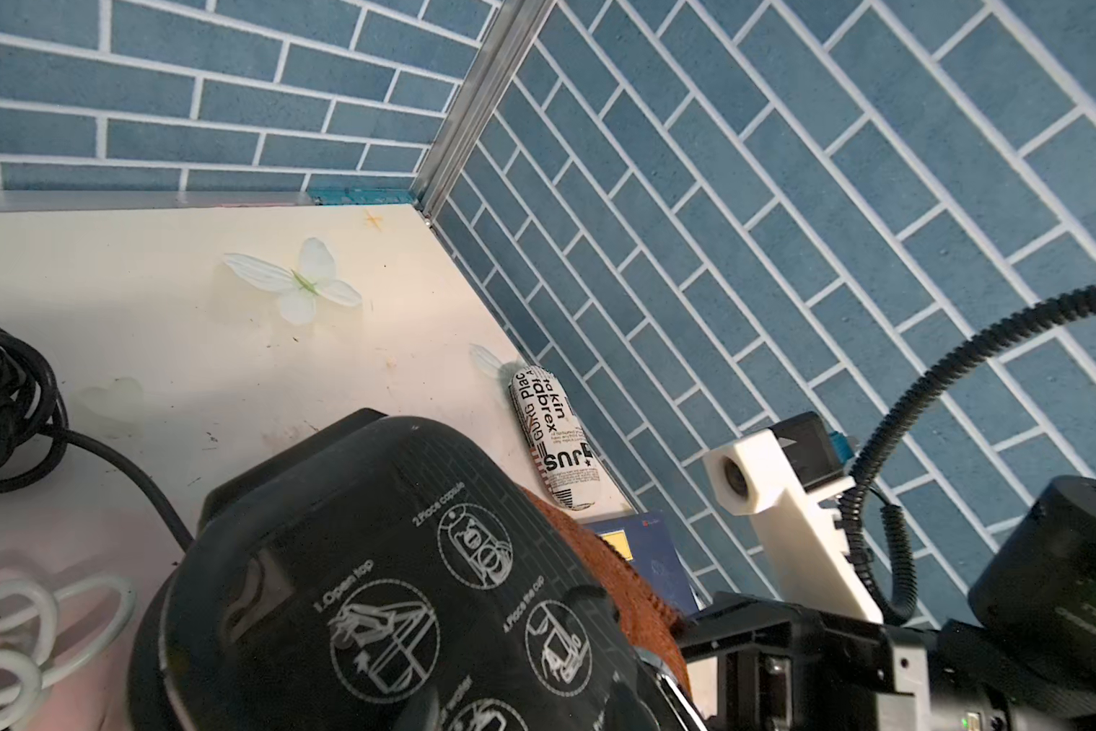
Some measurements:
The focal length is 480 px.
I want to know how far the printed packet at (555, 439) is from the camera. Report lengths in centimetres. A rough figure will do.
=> 50 centimetres
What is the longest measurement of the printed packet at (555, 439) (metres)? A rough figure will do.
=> 0.16 metres
